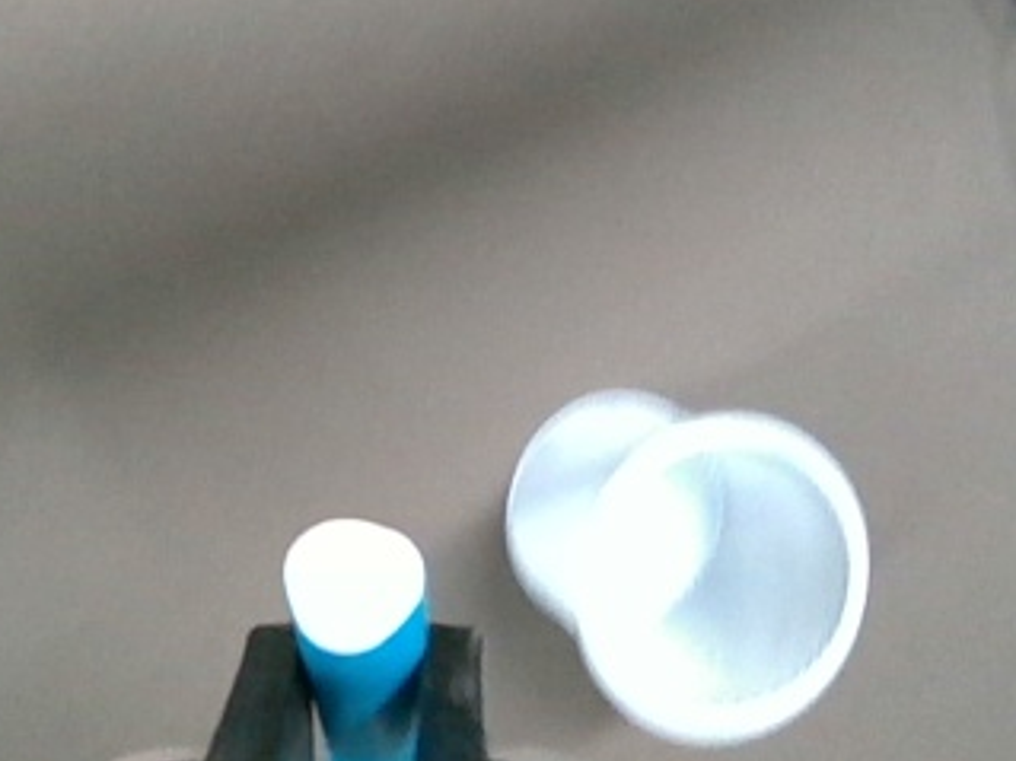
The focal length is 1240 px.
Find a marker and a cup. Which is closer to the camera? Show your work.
Marker: at (358, 714), depth ≈ 15.3 cm
Cup: at (699, 568), depth ≈ 43.6 cm
Comparison: 15.3 < 43.6
Closer to the camera: marker
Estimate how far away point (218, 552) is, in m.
0.418
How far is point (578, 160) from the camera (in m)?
0.448
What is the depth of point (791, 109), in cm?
46.6
